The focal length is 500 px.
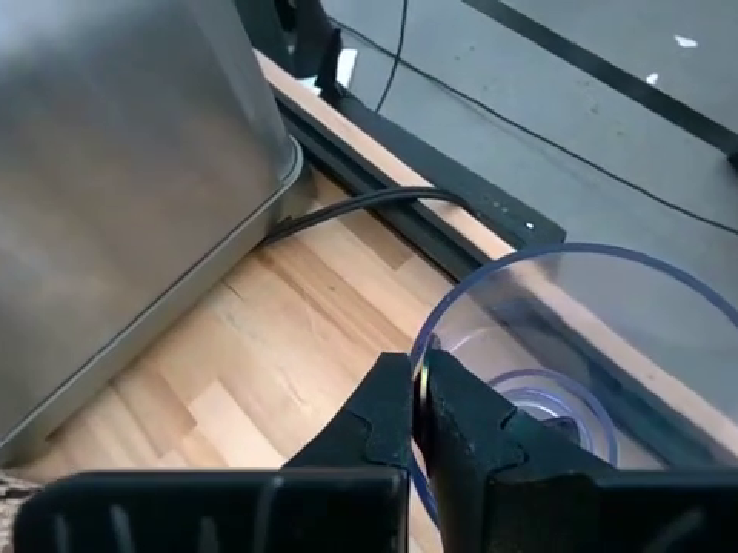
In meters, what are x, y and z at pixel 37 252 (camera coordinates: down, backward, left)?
(-0.010, -0.202, 0.134)

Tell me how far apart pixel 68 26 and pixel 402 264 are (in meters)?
0.195

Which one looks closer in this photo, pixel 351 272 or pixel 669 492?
pixel 669 492

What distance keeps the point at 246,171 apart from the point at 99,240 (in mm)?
79

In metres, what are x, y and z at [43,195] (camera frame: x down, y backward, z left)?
(-0.031, -0.190, 0.124)

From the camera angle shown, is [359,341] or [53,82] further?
[359,341]

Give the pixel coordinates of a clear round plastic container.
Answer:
(608, 369)

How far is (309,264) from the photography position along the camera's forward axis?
1.005 feet

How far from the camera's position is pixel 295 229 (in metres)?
0.307

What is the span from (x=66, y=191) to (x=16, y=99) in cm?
3.9

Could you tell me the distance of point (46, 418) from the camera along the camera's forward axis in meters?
0.259

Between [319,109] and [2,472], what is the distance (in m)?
0.280

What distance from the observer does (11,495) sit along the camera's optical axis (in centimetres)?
26.6

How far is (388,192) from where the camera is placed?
0.294m

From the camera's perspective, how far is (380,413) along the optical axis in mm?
73

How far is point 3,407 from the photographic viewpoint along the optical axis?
236mm

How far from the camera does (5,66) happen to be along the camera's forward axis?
0.163m
